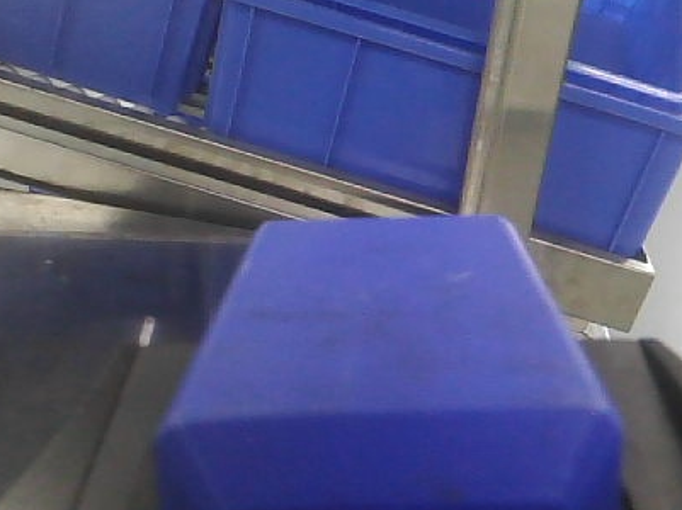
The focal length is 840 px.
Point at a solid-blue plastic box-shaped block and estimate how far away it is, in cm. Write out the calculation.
Location: (392, 430)
Edges: (170, 411), (614, 411)
Size in pixels = 614 - 170 = 444 px
Actual size ≈ 3.9 cm
Depth = focal length * actual size / size in pixels = 840 * 3.9 / 444 = 7.4 cm
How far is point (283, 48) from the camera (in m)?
0.751
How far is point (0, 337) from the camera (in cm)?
54.9
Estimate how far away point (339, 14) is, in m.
0.730
